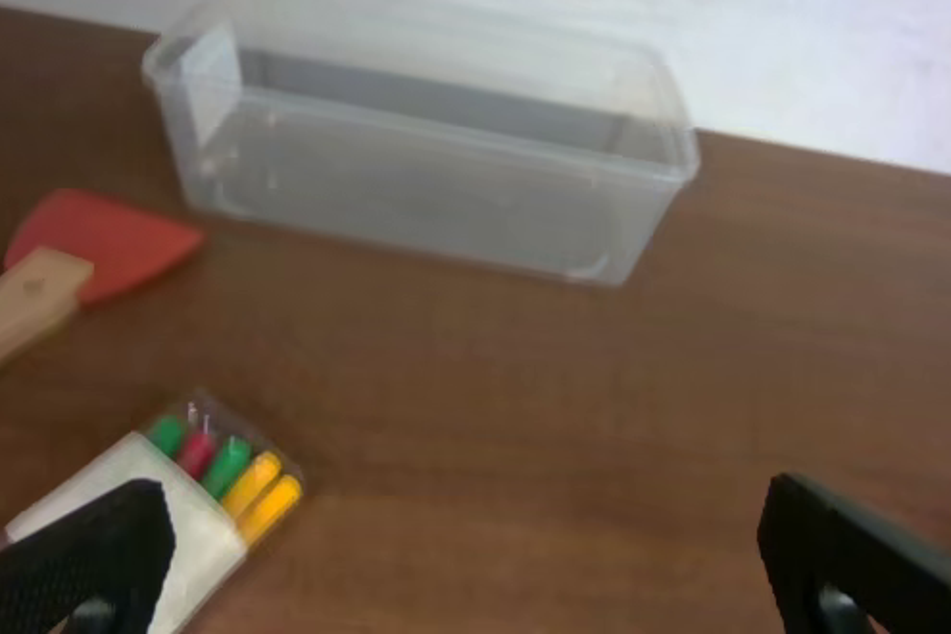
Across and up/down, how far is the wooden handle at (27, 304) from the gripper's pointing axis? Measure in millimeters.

It's 222 millimeters to the left and 71 millimeters down in the gripper's frame.

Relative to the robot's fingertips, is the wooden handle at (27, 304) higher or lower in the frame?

In the frame, the wooden handle at (27, 304) appears higher than the robot's fingertips.

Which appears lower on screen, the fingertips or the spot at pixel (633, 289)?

In the image, the fingertips appear lower than the spot at pixel (633, 289).

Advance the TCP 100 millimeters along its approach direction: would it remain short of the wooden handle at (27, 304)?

yes

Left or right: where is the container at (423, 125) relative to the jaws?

Pretty sure it's left.

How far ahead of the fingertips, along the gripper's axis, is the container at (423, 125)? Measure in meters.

Something like 0.271 meters.

